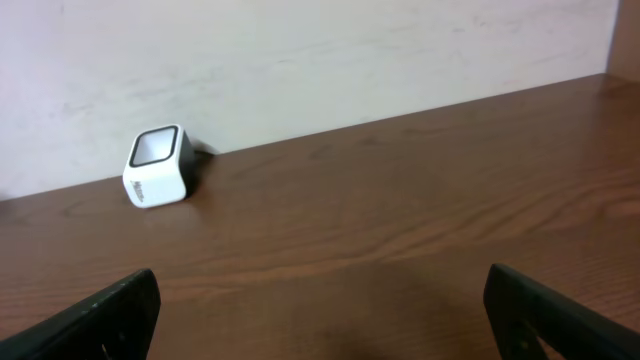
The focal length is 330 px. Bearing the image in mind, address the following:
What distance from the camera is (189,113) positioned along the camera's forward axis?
1.908 feet

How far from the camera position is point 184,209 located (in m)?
0.479

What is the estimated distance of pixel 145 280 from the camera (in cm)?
8.8

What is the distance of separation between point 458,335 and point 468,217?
0.469 feet

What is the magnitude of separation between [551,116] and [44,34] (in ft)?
2.638

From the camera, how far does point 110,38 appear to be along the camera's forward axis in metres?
0.513

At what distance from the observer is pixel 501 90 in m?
0.603

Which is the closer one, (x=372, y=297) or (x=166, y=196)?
(x=372, y=297)

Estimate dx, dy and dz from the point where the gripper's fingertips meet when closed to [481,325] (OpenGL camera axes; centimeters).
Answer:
(12.7, -7.8, -15.3)

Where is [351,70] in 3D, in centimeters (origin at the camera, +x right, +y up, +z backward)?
(6.0, 18.8, -56.5)

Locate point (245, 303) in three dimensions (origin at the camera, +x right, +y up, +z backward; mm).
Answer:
(-69, -120, -310)

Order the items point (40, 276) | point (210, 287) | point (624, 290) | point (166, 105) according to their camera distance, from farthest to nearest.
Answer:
point (166, 105) → point (40, 276) → point (210, 287) → point (624, 290)

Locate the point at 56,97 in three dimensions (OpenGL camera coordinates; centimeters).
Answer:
(-44.8, 14.0, -55.2)

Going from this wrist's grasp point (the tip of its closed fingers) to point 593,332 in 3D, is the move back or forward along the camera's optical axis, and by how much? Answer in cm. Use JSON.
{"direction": "back", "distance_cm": 3.5}

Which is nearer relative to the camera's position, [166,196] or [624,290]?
[624,290]

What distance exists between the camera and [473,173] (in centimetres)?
41.6

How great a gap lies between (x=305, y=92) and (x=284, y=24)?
115mm

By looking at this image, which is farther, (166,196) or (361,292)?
(166,196)

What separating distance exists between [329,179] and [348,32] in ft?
0.830

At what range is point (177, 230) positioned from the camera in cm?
43.7

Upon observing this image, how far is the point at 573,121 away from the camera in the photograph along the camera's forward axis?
1.559 ft

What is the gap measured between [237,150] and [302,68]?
198mm

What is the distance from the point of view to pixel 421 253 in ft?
1.053

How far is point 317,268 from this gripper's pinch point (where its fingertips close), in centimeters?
24.2

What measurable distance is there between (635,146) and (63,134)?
877 millimetres

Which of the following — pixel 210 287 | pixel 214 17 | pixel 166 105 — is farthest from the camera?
pixel 166 105

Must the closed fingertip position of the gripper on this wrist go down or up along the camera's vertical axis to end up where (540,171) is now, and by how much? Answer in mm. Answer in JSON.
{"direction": "up", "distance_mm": 44}
